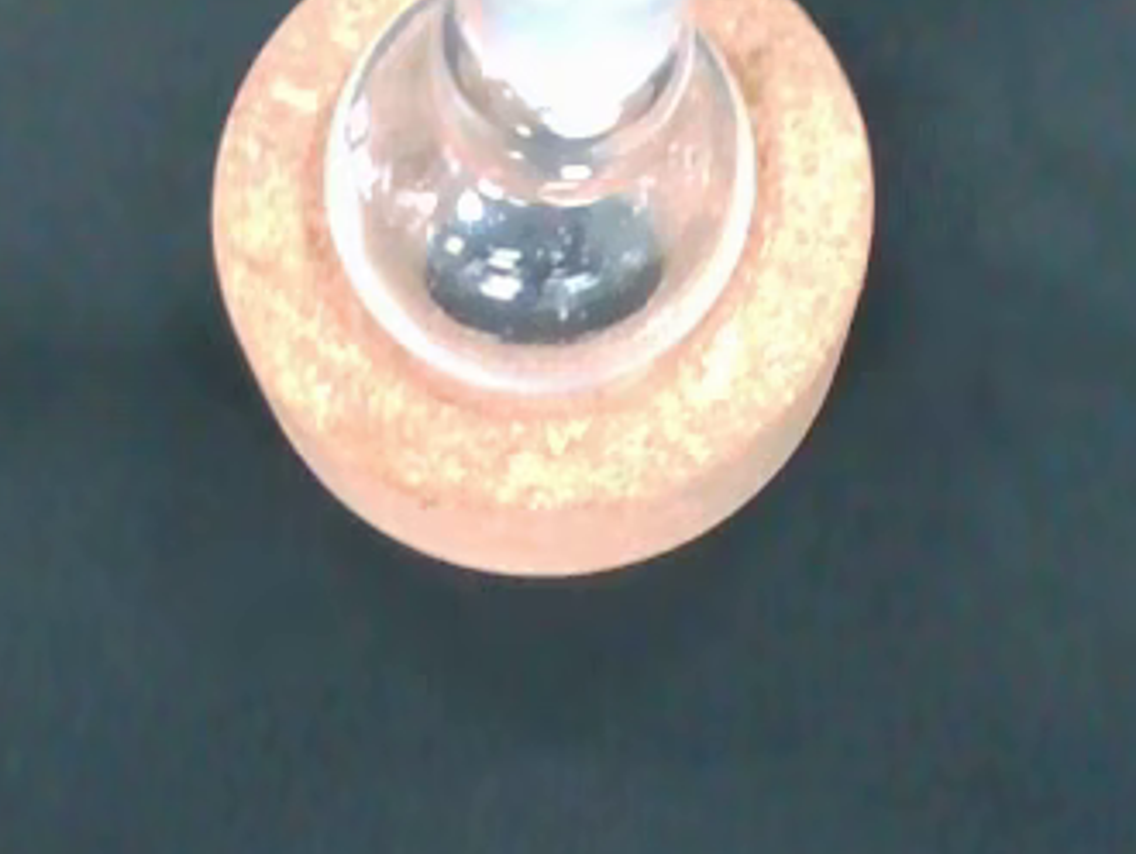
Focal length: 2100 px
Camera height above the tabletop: 10 inches
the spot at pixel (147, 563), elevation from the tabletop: 0 inches
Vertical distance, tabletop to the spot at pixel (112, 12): 0 inches
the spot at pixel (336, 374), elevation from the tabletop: 1 inch
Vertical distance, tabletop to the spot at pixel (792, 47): 1 inch
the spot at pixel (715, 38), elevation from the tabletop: 1 inch
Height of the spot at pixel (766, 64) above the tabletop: 1 inch
